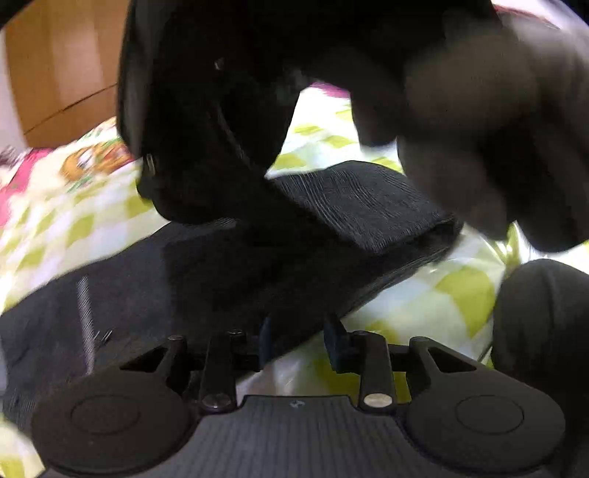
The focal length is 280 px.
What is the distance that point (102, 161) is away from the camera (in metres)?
0.542

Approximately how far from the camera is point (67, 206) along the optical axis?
35.0 cm

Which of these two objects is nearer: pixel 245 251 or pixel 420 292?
pixel 420 292

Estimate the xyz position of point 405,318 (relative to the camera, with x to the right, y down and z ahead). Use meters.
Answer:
(0.071, 0.041, 0.170)

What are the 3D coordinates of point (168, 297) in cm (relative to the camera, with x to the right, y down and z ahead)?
(-10.2, 3.3, 20.1)

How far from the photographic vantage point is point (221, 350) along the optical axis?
0.293ft

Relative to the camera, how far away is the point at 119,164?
516mm

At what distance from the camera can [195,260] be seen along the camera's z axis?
0.224 meters

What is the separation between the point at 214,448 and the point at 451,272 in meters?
0.220

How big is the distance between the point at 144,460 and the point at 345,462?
0.039m

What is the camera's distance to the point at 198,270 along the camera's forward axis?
217mm

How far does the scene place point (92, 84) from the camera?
131.7 centimetres

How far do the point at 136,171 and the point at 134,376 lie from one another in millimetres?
522

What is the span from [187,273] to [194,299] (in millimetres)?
29

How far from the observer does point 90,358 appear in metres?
0.158

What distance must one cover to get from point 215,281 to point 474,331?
0.197 meters

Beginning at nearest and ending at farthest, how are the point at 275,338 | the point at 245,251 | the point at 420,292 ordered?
the point at 275,338 < the point at 420,292 < the point at 245,251

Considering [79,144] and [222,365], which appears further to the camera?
[79,144]

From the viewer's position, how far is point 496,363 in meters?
0.142

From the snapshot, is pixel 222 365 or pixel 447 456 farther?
pixel 222 365

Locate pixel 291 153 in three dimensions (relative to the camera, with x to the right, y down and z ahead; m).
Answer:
(-0.010, -0.162, 0.419)

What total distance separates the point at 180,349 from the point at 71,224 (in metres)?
0.386

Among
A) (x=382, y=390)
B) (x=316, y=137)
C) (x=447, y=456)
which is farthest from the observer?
(x=316, y=137)
